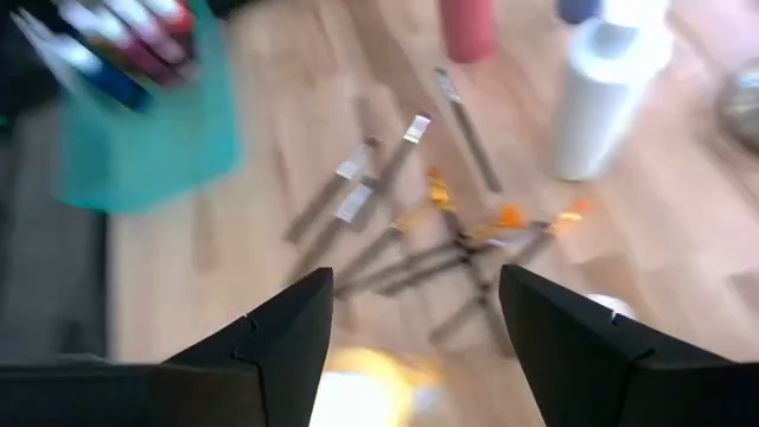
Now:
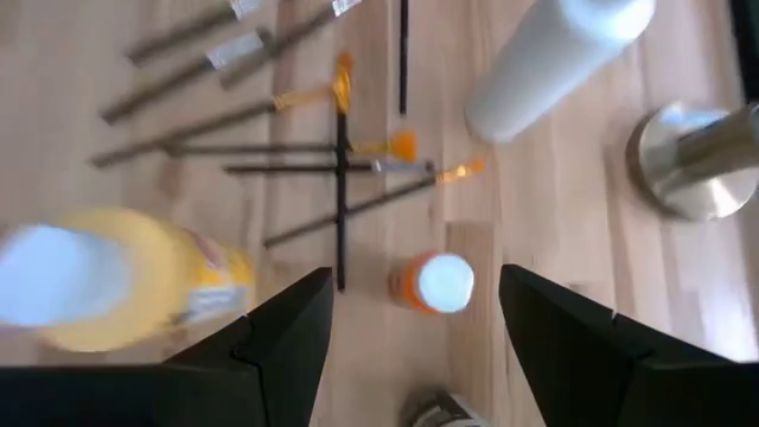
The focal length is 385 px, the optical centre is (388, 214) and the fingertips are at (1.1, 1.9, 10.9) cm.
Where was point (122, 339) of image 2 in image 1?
out of view
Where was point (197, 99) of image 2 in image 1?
[341, 249]
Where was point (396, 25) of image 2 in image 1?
[458, 129]
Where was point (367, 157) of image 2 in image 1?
[482, 238]
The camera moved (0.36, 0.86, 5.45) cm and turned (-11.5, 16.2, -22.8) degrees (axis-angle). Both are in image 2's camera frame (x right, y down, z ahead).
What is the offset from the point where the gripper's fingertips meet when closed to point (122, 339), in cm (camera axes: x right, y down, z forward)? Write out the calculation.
In image 1: out of view, so can't triangulate
Estimated depth ≈ 12.2 cm
Right of the camera ≈ -8.6 cm
Down from the camera ≈ 4.0 cm
From the fingertips = (right, down, depth) − fingertips = (-8.6, 4.0, 12.2) − (1.1, 1.9, 10.9) = (-9.7, 2.1, 1.3) cm
Between the fingers? no
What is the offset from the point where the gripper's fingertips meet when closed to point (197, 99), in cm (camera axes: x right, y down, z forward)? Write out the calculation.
In image 1: (341, 249)
Lens distortion: small, but the parallax is too slight for a reliable depth
Estimated depth ≈ 27.9 cm
Right of the camera ≈ -14.0 cm
Down from the camera ≈ -8.5 cm
From the fingertips = (right, down, depth) − fingertips = (-14.0, -8.5, 27.9) − (1.1, 1.9, 10.9) = (-15.1, -10.4, 17.0) cm
Between the fingers? no
